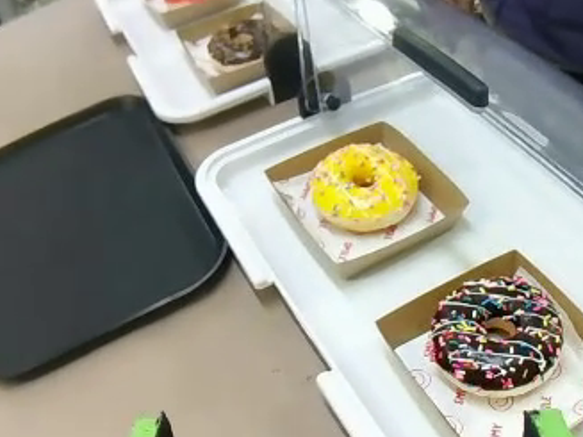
spatial distance pixel (232, 332) to the sprinkled chocolate donut near (496, 334): 21 centimetres
spatial distance the black tray near (77, 230) to pixel (369, 109): 32 centimetres
spatial distance pixel (45, 268) to pixel (166, 40): 39 centimetres
spatial distance pixel (63, 384) to pixel (179, 382): 10 centimetres
